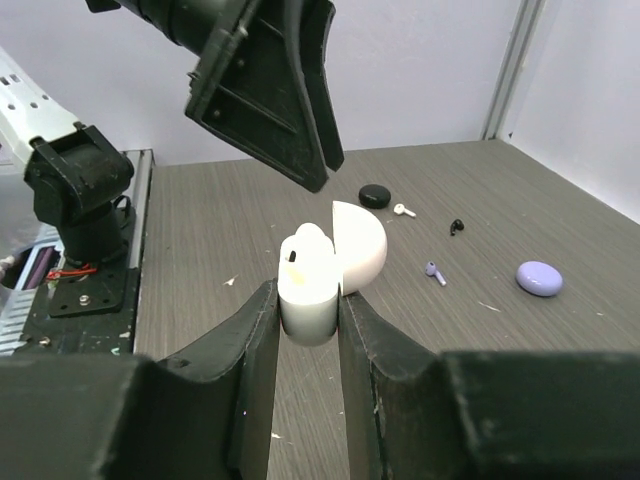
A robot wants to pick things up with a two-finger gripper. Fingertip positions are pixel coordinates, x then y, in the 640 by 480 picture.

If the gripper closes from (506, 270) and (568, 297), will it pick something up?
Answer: Yes

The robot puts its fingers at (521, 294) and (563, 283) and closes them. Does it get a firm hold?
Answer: Yes

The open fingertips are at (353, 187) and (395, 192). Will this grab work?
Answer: No

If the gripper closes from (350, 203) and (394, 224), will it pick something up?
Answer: No

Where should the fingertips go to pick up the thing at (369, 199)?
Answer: [[352, 197], [396, 203]]

